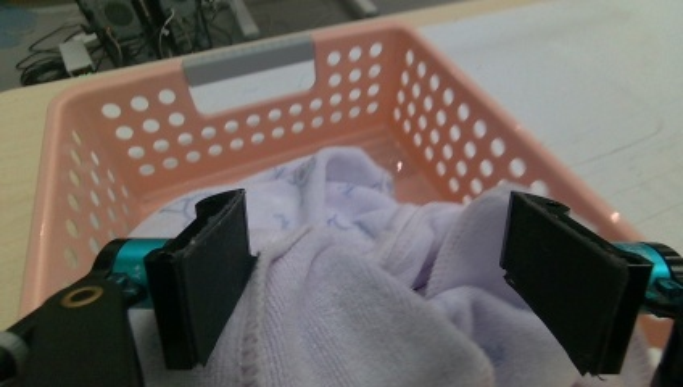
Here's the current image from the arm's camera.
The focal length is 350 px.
Q1. Which is closer: point (158, 45), point (603, 286)? Format: JSON
A1. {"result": "point (603, 286)"}

Q2. What is the Euclidean distance between point (240, 86) and point (661, 66) in cm? Format: JSON
A2. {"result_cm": 42.2}

Q3. Can you tell me which is farther away, point (240, 86) or point (604, 183)? Format: JSON
A3. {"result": "point (240, 86)"}

Q4. For point (92, 136) and point (99, 60), whose distance to the camera is larger? Format: JSON
A4. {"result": "point (99, 60)"}

